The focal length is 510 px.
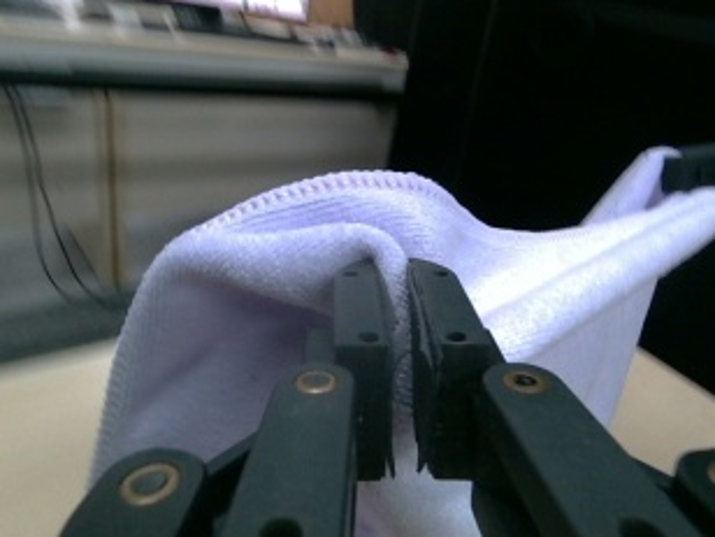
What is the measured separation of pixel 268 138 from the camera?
167.1cm

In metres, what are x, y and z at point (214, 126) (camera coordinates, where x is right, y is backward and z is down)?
(-0.434, -1.518, -0.430)

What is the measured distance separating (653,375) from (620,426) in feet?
0.423

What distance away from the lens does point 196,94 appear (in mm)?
1425

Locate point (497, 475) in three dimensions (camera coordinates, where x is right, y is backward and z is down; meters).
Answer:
(0.018, -0.066, 0.027)

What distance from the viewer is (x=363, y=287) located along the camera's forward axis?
91mm

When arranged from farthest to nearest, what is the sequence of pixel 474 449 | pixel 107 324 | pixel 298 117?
pixel 298 117
pixel 107 324
pixel 474 449

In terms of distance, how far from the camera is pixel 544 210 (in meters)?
1.329

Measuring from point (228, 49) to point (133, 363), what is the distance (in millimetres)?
1444

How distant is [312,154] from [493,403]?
1.832 meters

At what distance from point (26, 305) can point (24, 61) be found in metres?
0.670

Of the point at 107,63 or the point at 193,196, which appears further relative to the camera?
the point at 193,196

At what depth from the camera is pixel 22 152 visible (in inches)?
46.35

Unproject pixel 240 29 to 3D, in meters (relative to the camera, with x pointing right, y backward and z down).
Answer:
(-0.361, -1.537, -0.736)

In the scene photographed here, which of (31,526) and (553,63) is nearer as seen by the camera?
(31,526)

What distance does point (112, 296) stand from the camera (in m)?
1.512

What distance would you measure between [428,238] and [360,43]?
73.82 inches

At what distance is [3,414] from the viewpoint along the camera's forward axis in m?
0.363

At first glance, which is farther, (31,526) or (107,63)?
(107,63)

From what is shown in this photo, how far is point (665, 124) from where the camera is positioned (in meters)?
1.081

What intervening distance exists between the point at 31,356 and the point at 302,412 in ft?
4.756

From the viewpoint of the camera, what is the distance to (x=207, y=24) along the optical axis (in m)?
1.480

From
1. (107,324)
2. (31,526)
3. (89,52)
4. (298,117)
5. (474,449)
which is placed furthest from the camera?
(298,117)
